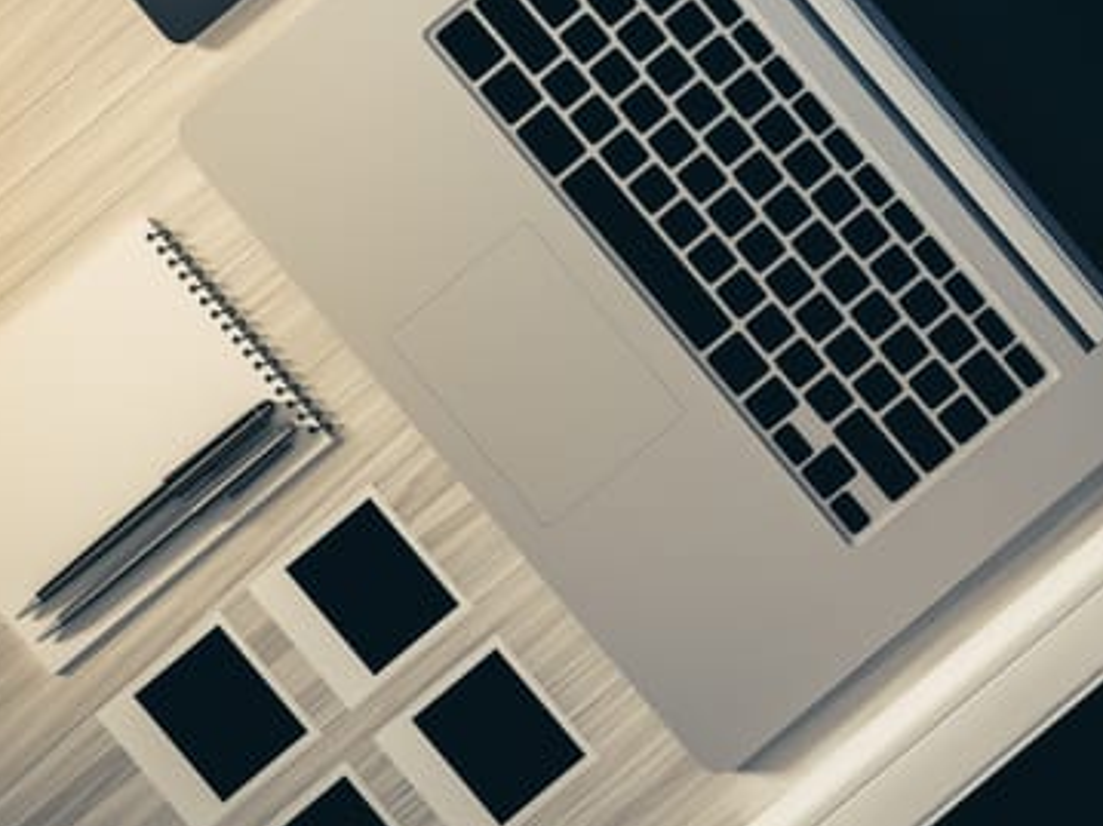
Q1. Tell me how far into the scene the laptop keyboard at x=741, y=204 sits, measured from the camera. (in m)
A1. 0.885 m

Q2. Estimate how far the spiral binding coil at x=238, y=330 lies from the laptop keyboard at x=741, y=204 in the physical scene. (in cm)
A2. 22.6 cm

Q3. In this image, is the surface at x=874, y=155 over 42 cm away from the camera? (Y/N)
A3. Y

